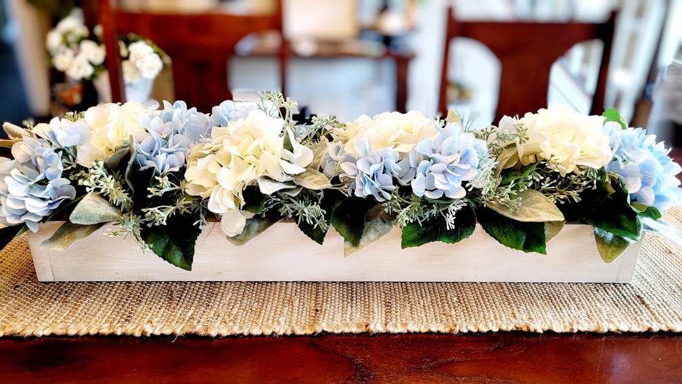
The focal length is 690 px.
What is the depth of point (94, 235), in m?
0.944
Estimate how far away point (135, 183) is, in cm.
92.0
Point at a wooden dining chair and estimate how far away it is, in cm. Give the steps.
Location: (528, 59)
Opposite edges: (442, 63), (610, 53)
Apparent size = √((610 - 442)² + (63 - 53)²) = 168 px
Real size ≈ 41.2 cm
Distance from the camera = focal length · real size / apparent size = 690 · 41.2 / 168 = 169.2 cm
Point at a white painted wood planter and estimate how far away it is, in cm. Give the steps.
Location: (331, 259)
Opposite edges: (32, 254), (634, 259)
Apparent size = √((634 - 32)² + (259 - 254)²) = 602 px
Real size ≈ 83.5 cm
Distance from the camera = focal length · real size / apparent size = 690 · 83.5 / 602 = 95.7 cm
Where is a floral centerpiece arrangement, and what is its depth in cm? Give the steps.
Location: (93, 52)
Opposite edges: (46, 40), (162, 67)
Apparent size = √((162 - 46)² + (67 - 40)²) = 119 px
Real size ≈ 28.1 cm
Distance from the camera = focal length · real size / apparent size = 690 · 28.1 / 119 = 162.9 cm
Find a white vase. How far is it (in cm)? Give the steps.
Location: (131, 89)
Opposite edges: (95, 87), (151, 90)
Apparent size = √((151 - 95)² + (90 - 87)²) = 56 px
Real size ≈ 13.5 cm
Distance from the camera = focal length · real size / apparent size = 690 · 13.5 / 56 = 166.3 cm
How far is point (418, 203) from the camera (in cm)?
90.3
